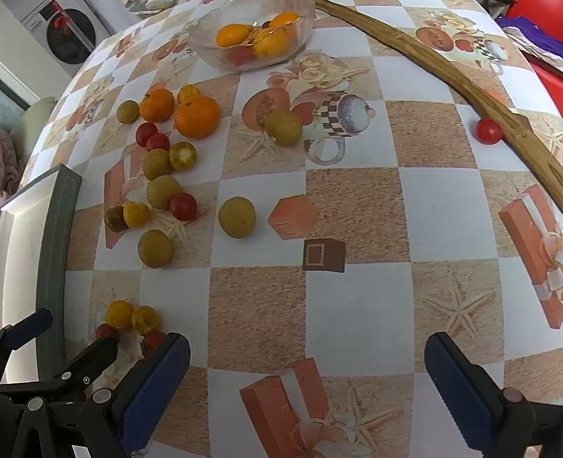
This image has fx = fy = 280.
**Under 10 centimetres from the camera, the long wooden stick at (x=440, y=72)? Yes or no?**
No.

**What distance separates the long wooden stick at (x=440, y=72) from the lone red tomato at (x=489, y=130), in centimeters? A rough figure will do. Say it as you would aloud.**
Seven centimetres.

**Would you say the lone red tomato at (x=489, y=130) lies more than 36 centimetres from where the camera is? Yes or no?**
No.

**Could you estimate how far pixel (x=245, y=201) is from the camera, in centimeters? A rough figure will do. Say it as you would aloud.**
Seventeen centimetres.

